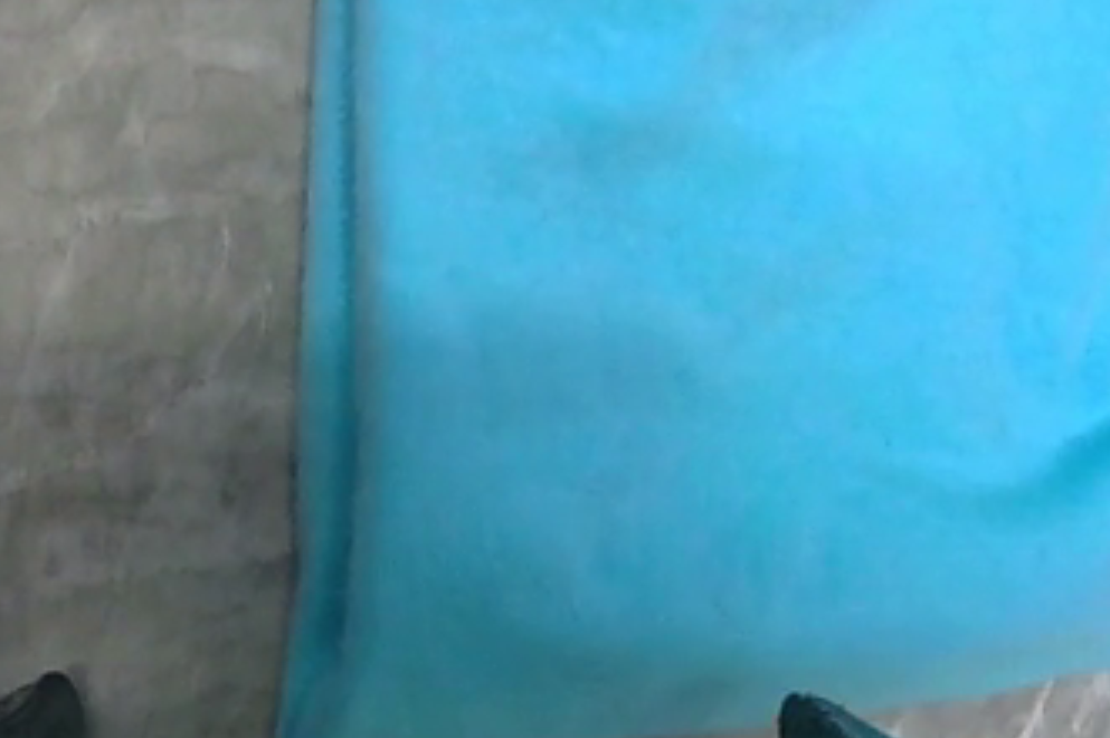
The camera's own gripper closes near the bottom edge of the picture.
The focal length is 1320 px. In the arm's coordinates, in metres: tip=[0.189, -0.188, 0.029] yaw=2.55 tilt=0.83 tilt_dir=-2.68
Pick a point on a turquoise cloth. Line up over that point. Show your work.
Turquoise cloth: pixel (873, 176)
Going straight down, the gripper lands at: (362, 683)
Error right in the picture: about 0.073 m
Error up in the picture: about 0.065 m
Picture right, in the arm's axes = (cos(yaw), sin(yaw)) = (cos(2.55), sin(2.55)) = (-0.830, 0.558)
Picture up, in the arm's axes = (-sin(yaw), cos(yaw)) = (-0.558, -0.830)
Move = error right * picture right + error up * picture up = 0.073 * (-0.830, 0.558) + 0.065 * (-0.558, -0.830) = (-0.097, -0.013) m
Target = tip + move = (0.189, -0.188) + (-0.097, -0.013) = (0.092, -0.201) m
Length of the move = sqrt((-0.097)^2 + (-0.013)^2) = 0.098 m
Lined up before moving (within 0.02 m)? 0.098 >= 0.02, so no
